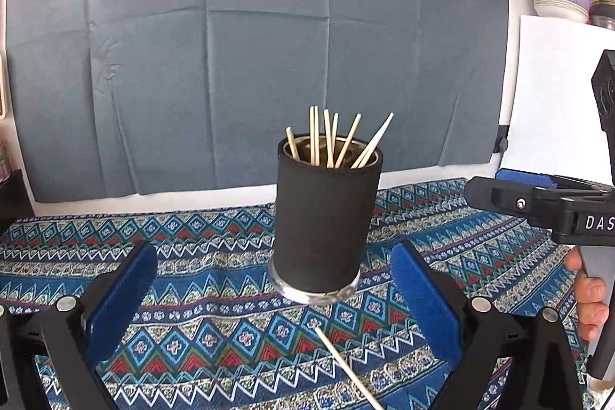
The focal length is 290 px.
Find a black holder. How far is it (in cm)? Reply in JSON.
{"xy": [324, 206], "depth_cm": 25.6}
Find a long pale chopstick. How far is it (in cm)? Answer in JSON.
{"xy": [326, 342], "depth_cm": 24.0}
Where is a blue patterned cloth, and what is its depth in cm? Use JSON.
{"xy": [217, 365], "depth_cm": 21.1}
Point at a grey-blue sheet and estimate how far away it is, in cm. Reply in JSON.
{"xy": [183, 9], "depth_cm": 39.2}
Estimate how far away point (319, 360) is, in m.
0.225
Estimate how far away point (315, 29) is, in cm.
45.5
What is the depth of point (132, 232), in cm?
39.6
